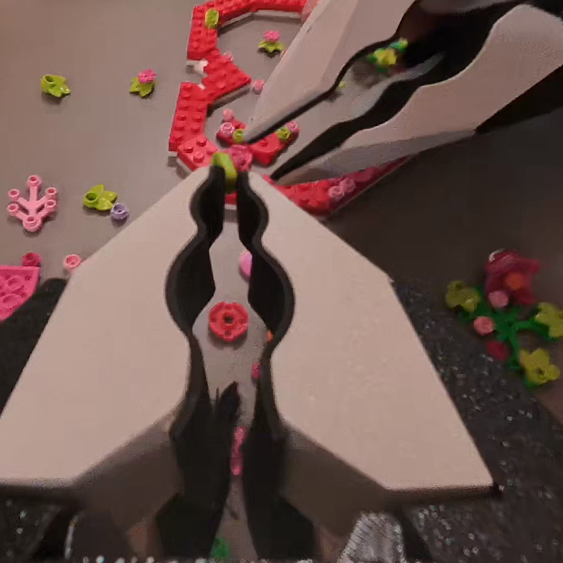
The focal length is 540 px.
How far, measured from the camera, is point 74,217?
23.3cm

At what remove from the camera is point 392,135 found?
0.16m

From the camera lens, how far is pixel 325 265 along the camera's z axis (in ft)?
0.33

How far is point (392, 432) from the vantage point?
7.4 cm

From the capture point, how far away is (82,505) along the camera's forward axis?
0.208 ft

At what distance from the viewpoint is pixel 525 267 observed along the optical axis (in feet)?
0.78

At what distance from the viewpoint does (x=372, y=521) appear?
0.06 meters

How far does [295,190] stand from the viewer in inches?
9.84
